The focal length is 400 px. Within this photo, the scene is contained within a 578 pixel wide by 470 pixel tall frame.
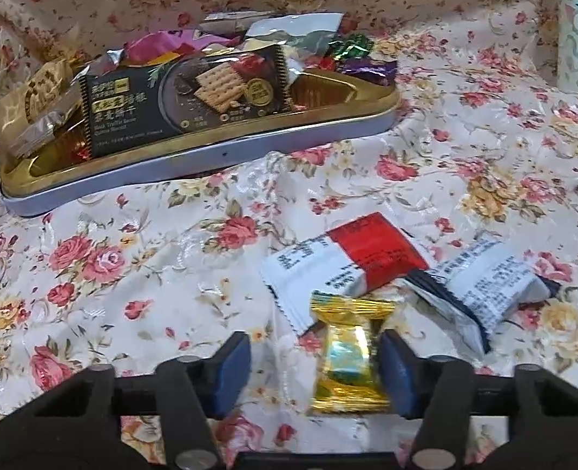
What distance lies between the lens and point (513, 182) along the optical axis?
0.23m

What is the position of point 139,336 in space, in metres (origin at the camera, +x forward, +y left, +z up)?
(0.174, 0.070, -0.046)

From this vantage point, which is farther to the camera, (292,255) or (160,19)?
(160,19)

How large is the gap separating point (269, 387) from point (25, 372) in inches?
4.86

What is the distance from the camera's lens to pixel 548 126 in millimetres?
271

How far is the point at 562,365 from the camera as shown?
0.463 feet

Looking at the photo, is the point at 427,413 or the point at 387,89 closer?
the point at 427,413

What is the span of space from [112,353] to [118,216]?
0.306ft

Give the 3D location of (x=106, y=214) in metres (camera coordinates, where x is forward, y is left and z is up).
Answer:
(0.232, 0.113, 0.013)

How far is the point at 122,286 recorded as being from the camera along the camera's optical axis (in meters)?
0.20

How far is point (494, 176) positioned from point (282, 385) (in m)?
0.18

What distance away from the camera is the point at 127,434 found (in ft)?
0.46

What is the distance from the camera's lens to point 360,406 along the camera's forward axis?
139 mm

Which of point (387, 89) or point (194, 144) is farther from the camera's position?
point (387, 89)

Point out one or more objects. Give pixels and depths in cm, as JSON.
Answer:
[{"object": "red-and-white packet", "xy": [345, 254], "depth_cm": 18.7}, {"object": "cracker pack", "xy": [185, 97], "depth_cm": 23.8}, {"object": "floral cloth", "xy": [474, 153], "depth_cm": 25.0}, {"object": "gold-wrapped candy", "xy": [350, 359], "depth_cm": 14.6}, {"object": "white-and-navy packet", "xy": [480, 289], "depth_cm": 15.0}, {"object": "snack tin", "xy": [204, 153], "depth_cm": 23.7}]

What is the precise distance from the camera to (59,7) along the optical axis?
0.30m

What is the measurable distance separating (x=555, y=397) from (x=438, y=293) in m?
0.09

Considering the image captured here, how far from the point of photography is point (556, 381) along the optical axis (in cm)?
7.4
